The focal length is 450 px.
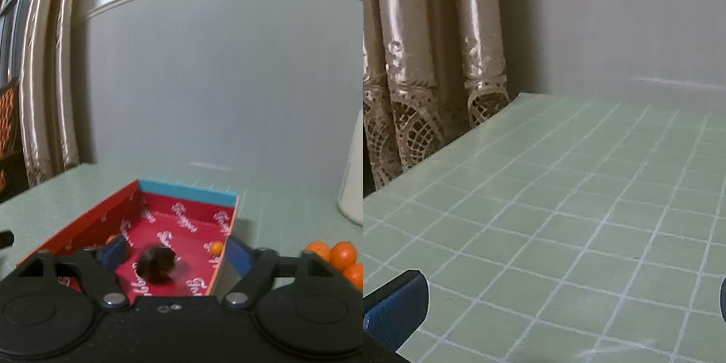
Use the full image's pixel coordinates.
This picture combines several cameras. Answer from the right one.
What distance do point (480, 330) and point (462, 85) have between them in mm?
463

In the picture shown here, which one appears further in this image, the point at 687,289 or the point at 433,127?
the point at 433,127

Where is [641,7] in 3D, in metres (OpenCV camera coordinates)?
(0.122, -0.222, 0.531)

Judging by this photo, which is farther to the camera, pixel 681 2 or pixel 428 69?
pixel 428 69

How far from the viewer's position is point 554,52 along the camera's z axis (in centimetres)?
61.8

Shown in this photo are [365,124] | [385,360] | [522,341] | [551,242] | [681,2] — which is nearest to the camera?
[385,360]

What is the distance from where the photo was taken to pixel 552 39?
2.004ft

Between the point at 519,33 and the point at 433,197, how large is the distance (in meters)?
0.37

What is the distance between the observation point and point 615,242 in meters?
0.28

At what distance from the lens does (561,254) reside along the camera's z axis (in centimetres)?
27.3

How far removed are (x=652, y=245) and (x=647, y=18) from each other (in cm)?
36.6

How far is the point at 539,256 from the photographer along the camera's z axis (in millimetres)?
273

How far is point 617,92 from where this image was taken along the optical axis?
0.60 metres

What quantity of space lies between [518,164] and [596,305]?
0.626 ft

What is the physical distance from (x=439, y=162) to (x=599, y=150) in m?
0.15

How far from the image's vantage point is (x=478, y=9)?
555 millimetres

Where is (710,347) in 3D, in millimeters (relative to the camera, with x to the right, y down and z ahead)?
(78, 81, 194)

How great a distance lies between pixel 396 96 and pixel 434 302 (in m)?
0.39

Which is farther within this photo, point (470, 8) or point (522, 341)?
point (470, 8)

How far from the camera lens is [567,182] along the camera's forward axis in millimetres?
357

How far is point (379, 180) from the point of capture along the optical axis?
623 millimetres

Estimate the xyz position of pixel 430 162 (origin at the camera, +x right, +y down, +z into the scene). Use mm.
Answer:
(-106, -18, 408)

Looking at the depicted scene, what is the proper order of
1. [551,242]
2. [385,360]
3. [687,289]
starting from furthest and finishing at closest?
[551,242]
[687,289]
[385,360]
